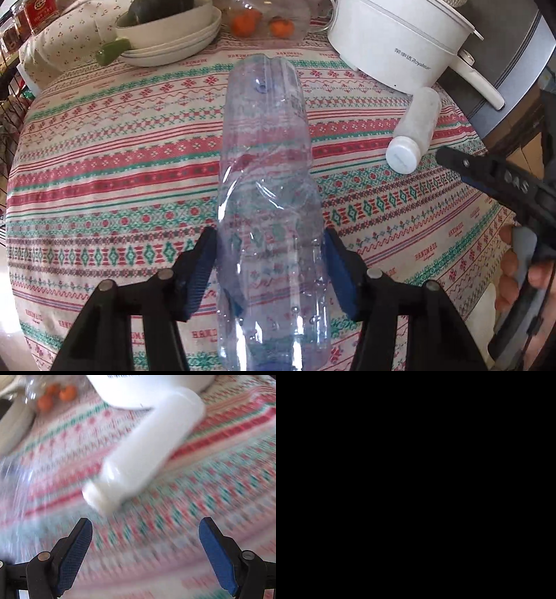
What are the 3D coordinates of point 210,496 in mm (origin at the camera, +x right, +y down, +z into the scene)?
(73, 11, 168)

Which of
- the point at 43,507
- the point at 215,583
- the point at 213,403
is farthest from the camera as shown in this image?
the point at 43,507

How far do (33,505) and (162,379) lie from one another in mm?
255

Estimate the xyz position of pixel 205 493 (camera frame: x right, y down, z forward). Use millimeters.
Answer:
(69, 7, 171)

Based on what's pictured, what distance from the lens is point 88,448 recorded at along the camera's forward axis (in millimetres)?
251

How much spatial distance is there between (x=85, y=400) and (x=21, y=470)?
7.36 inches

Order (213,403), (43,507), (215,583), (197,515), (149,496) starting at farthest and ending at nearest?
(43,507)
(213,403)
(149,496)
(197,515)
(215,583)

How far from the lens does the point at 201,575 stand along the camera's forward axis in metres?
0.142

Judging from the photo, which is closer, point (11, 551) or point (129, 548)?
point (129, 548)

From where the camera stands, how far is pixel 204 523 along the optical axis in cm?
10.5

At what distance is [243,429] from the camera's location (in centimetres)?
18.3

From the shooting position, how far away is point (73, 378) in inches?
11.28

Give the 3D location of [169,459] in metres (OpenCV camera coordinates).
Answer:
(0.036, -0.032, 0.200)

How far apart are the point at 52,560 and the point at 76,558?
0.017 m

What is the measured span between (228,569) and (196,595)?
0.091 metres

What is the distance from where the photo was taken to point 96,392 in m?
0.312

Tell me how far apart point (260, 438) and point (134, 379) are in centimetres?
16.9

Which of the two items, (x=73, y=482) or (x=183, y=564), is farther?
(x=73, y=482)

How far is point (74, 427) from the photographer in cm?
28.6

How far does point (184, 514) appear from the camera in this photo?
6.71 inches

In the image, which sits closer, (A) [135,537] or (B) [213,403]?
(A) [135,537]

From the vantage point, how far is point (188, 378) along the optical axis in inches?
7.40

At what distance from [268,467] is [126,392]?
198 mm
